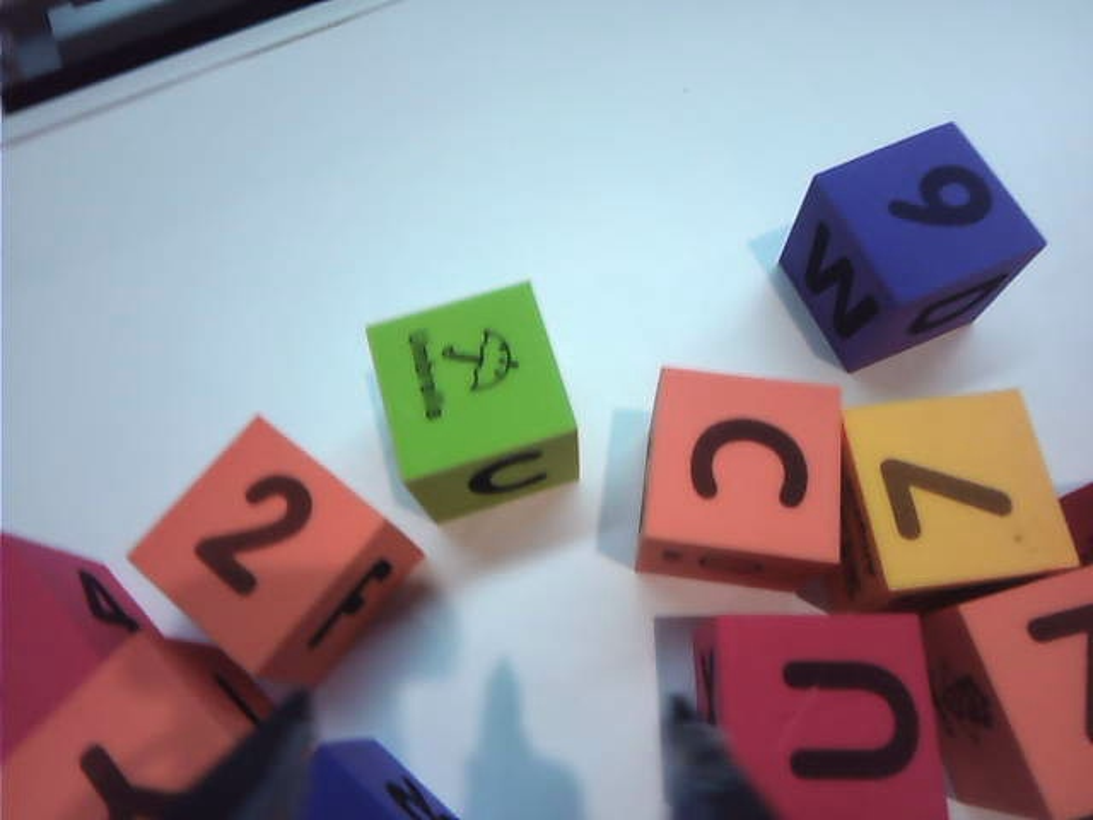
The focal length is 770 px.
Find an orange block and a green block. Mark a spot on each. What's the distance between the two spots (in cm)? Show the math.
Orange block: at (267, 554), depth ≈ 20.6 cm
Green block: at (480, 414), depth ≈ 21.9 cm
Gap in the image plane ≈ 6.6 cm
Depth gap = 21.9 - 20.6 = 1.3 cm
Straight-line distance = sqrt(gap in the image plane^2 + depth gap^2) = sqrt(6.6^2 + 1.3^2) = 6.7 cm
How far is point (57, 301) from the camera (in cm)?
29.4
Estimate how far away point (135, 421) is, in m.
0.276
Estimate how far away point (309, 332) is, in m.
0.286
